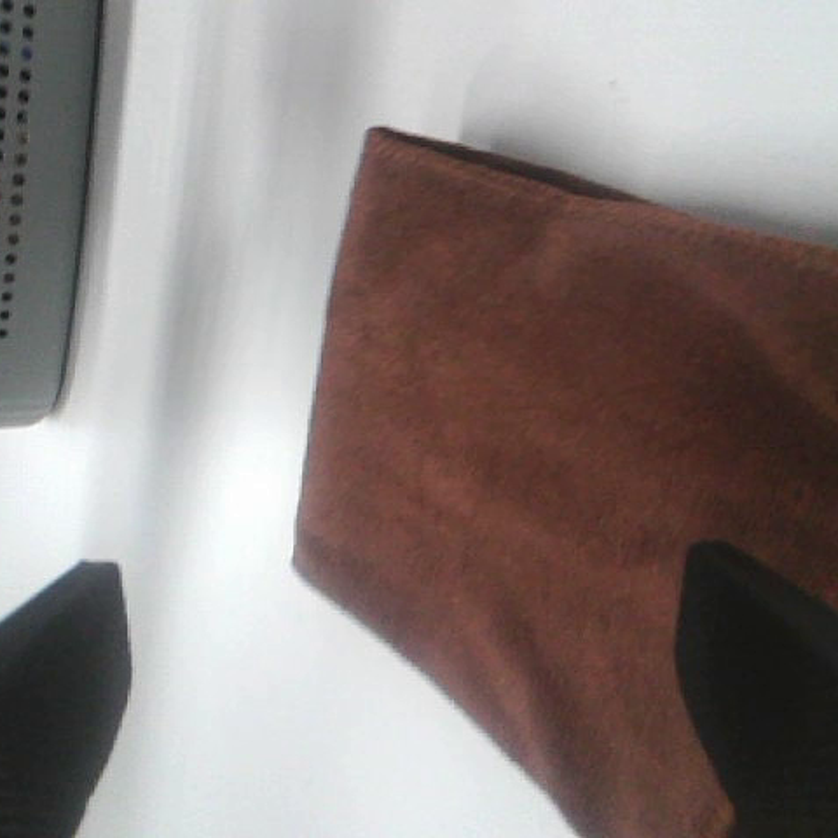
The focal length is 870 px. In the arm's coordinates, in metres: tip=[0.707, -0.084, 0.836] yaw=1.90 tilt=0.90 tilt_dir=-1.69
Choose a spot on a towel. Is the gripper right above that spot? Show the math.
Towel: at (601, 507)
Spot straight below the gripper: (619, 559)
Offset right in the picture ~ -0.004 m
Offset up in the picture ~ 0.009 m
Picture right, in the arm's axes = (cos(yaw), sin(yaw)) = (cos(1.90), sin(1.90)) = (-0.323, 0.946)
Picture up, in the arm's axes = (-sin(yaw), cos(yaw)) = (-0.946, -0.323)
Move = offset right * picture right + offset up * picture up = -0.004 * (-0.323, 0.946) + 0.009 * (-0.946, -0.323) = (-0.007, -0.007) m
Target = tip + move = (0.707, -0.084) + (-0.007, -0.007) = (0.700, -0.091) m
Distance to move = sqrt((-0.007)**2 + (-0.007)**2) = 0.010 m
Lined up (within 0.02 m)? 0.010 < 0.02, so yes
